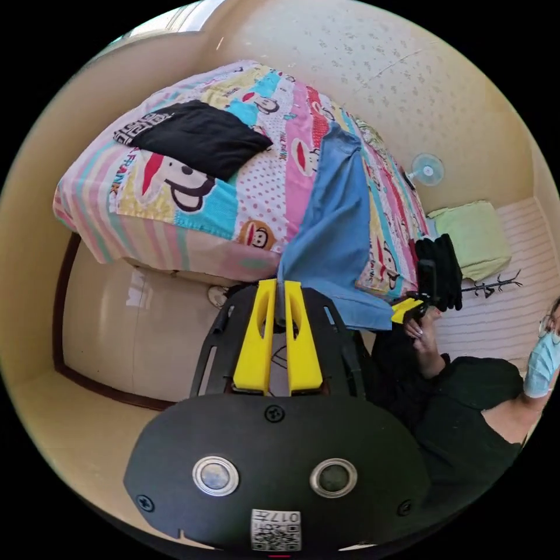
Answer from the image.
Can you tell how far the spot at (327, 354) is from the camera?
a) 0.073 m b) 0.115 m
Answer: a) 0.073 m
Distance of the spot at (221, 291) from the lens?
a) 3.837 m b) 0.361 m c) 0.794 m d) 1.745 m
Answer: c) 0.794 m
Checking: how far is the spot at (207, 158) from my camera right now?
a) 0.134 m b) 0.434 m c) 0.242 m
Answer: c) 0.242 m
